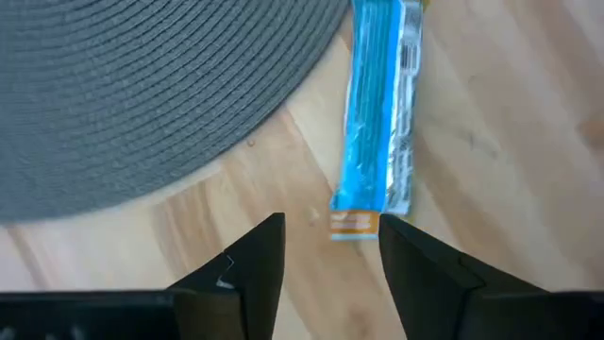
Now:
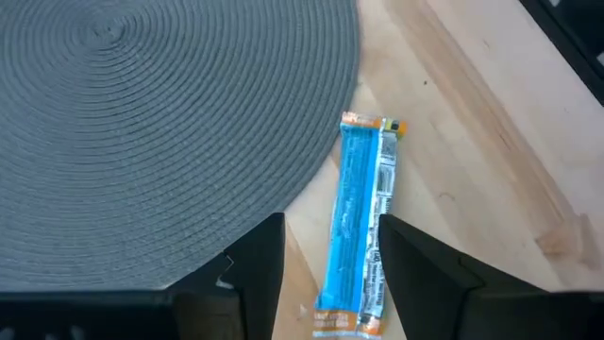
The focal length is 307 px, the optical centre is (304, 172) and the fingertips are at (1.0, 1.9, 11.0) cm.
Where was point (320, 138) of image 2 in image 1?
[325, 12]
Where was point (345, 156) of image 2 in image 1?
[360, 28]
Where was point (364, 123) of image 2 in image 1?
out of view
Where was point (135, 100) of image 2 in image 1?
out of view
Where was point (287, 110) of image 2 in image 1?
out of view
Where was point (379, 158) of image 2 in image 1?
[402, 29]
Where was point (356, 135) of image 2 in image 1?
[372, 3]
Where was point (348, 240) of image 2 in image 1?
[368, 129]
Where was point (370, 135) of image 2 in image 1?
[389, 3]
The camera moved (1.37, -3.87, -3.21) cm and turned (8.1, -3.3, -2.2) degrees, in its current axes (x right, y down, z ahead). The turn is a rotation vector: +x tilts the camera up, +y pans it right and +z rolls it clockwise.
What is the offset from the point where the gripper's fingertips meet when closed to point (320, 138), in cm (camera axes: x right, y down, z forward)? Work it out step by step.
Match in image 1: (325, 12)
Lens distortion: small
With the camera's turn undone = (325, 12) rotated by (-8.1, 3.3, 2.2) degrees = (346, 64)
Disparity in y = 64 - 138 = -74 px
Pixels from centre = 64 - 172 = -108 px
Depth = (focal length * move down - pixels from centre * move ahead) / disparity = (307 * (-3.87) - (-108) * (-3.21)) / (-74) = (-1188.09 - 346.68) / (-74) = -1534.77 / (-74) = 20.7 cm
Right of the camera = (x - centre x) * depth / focal length = (320 - 304) * 20.7 / 307 = 1.1 cm
Down from the camera = (y - centre y) * depth / focal length = (138 - 172) * 20.7 / 307 = -2.3 cm
Offset = (right, down, depth) - fingertips = (1.1, -2.3, 20.7) - (1.0, 1.9, 11.0) = (0.1, -4.2, 9.7) cm
Between the fingers? no
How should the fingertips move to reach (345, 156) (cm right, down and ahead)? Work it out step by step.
Match in image 1: (360, 28)
Lens distortion: small
With the camera's turn undone = (360, 28) rotated by (-8.1, 3.3, 2.2) degrees = (379, 79)
Disparity in y = 79 - 156 = -77 px
Pixels from centre = 79 - 172 = -93 px
Depth = (focal length * move down - pixels from centre * move ahead) / disparity = (307 * (-3.87) - (-93) * (-3.21)) / (-77) = (-1188.09 - 298.53) / (-77) = -1486.62 / (-77) = 19.3 cm
Right of the camera = (x - centre x) * depth / focal length = (345 - 304) * 19.3 / 307 = 2.6 cm
Down from the camera = (y - centre y) * depth / focal length = (156 - 172) * 19.3 / 307 = -1.0 cm
Offset = (right, down, depth) - fingertips = (2.6, -1.0, 19.3) - (1.0, 1.9, 11.0) = (1.6, -2.9, 8.3) cm
Between the fingers? no
